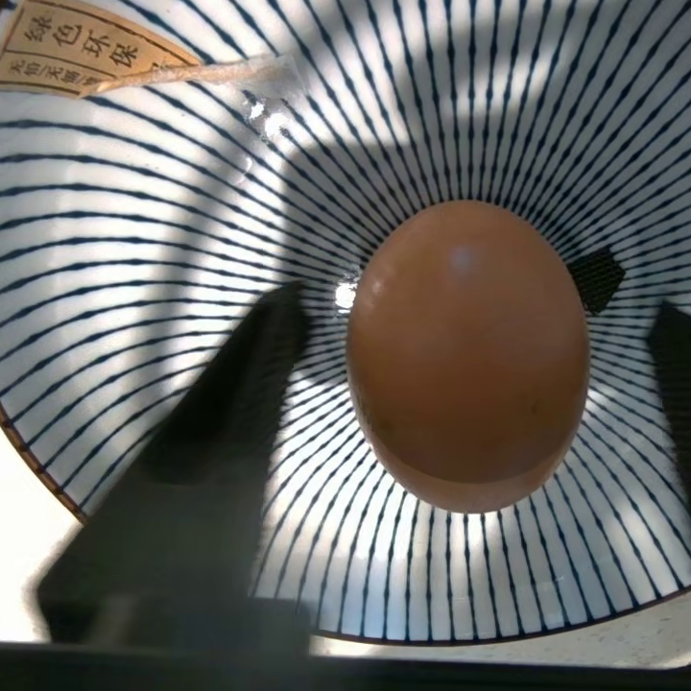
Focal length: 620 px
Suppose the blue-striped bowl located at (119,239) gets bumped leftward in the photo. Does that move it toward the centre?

No

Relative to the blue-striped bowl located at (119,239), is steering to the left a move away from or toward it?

Toward

